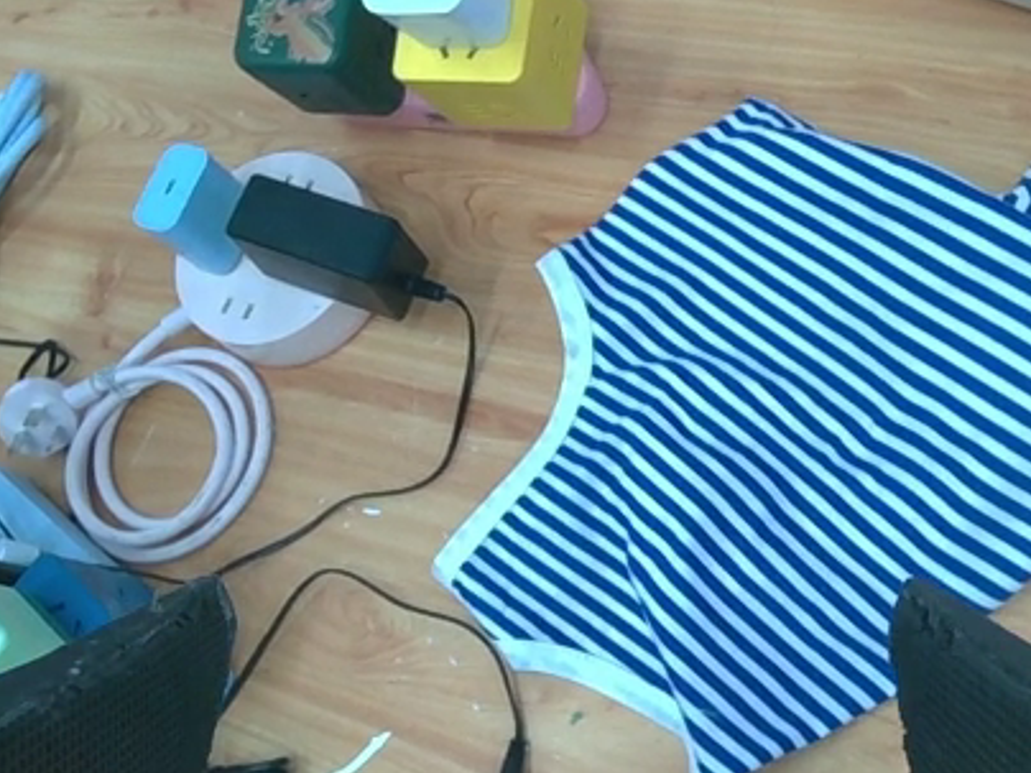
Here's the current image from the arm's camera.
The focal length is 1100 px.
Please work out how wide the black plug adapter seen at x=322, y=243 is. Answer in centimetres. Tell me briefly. It measures about 4.1 cm.
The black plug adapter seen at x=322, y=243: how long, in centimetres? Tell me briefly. It's 8.2 cm long.
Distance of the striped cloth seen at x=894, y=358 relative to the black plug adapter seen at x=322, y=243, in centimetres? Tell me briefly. Approximately 23.4 cm.
